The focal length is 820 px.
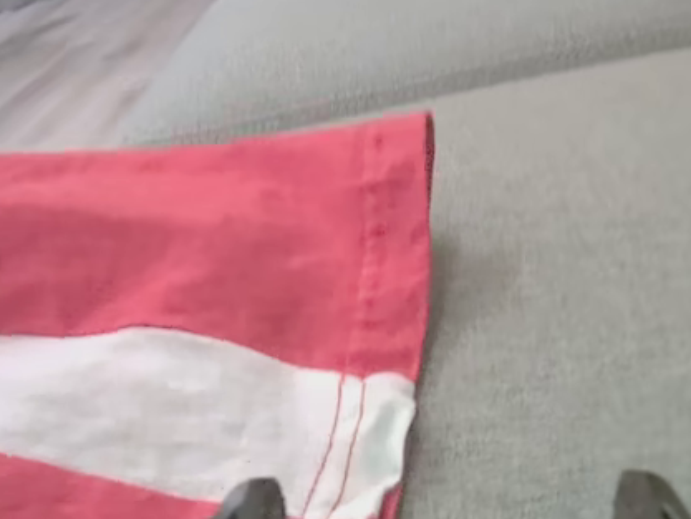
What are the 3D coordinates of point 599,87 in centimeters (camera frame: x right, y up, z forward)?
(10.3, 6.9, 34.3)

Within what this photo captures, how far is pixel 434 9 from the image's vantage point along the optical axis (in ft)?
1.999

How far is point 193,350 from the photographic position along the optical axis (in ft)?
0.619

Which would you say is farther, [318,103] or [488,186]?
[318,103]

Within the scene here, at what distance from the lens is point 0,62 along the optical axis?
113.60 inches

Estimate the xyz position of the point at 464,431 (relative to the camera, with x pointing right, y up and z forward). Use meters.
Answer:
(0.026, -0.038, 0.177)

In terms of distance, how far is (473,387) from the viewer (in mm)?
189

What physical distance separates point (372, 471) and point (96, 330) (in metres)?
0.076

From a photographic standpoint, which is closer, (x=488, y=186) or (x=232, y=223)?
(x=232, y=223)

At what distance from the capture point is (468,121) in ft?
1.109

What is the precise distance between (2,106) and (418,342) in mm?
2401

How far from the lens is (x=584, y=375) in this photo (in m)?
0.182

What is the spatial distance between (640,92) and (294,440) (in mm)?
224

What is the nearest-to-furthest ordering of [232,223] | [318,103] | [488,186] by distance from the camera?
[232,223], [488,186], [318,103]

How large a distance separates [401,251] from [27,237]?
0.089 metres

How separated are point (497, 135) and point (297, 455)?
18.4 cm

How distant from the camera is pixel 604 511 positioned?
0.149 metres

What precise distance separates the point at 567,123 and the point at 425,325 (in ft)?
0.485

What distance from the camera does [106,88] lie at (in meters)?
2.249

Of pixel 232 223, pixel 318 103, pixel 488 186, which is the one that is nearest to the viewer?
pixel 232 223

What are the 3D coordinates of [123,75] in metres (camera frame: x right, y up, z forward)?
(-0.565, 0.457, 2.324)

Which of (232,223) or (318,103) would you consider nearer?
(232,223)

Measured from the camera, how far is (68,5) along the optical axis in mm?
3508
